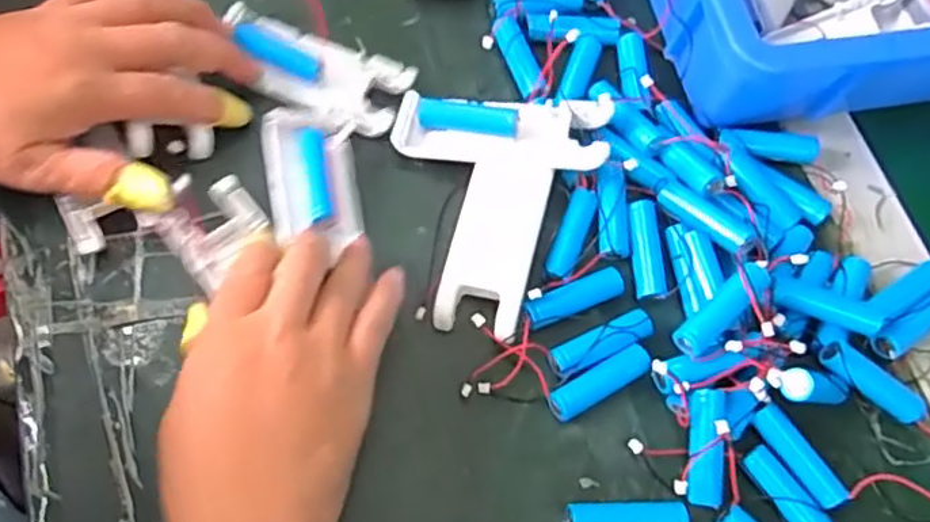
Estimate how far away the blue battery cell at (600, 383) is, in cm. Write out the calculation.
Edges: (551, 411), (650, 354)
Real span ≈ 5.3 cm
Apparent span = sqrt((650 - 551)^2 + (411 - 354)^2) = 114 px
Focal length ≈ 770 px
Distance from the camera = focal length * real span / apparent span = 770 * 5.3 / 114 = 35.8 cm
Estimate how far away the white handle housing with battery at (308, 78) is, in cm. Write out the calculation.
Edges: (223, 16), (412, 87)
Real span ≈ 10.6 cm
Apparent span = sqrt((412 - 223)^2 + (87 - 16)^2) = 202 px
Distance from the camera = focal length * real span / apparent span = 770 * 10.6 / 202 = 40.4 cm
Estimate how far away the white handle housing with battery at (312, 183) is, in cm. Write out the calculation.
Edges: (311, 118), (333, 255)
Real span ≈ 6.9 cm
Apparent span = sqrt((333 - 311)^2 + (255 - 118)^2) = 139 px
Distance from the camera = focal length * real span / apparent span = 770 * 6.9 / 139 = 38.2 cm
